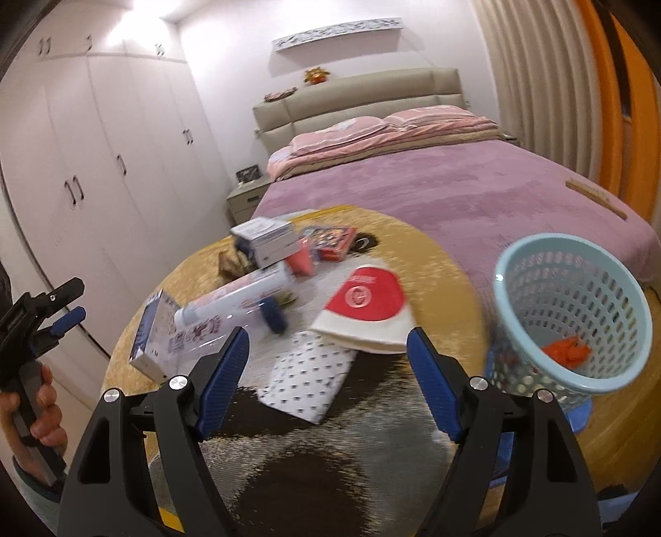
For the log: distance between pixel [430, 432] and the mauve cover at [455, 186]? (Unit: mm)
It's about 925 mm.
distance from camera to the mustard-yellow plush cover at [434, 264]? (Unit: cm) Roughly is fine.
The mustard-yellow plush cover at [434, 264] sits about 28 cm away.
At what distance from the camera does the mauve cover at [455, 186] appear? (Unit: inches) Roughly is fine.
I'd say 34 in.
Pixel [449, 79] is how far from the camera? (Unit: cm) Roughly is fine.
It's 158 cm away.
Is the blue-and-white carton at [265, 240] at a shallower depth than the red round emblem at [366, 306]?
no
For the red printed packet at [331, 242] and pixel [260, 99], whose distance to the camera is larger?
The more distant is pixel [260, 99].
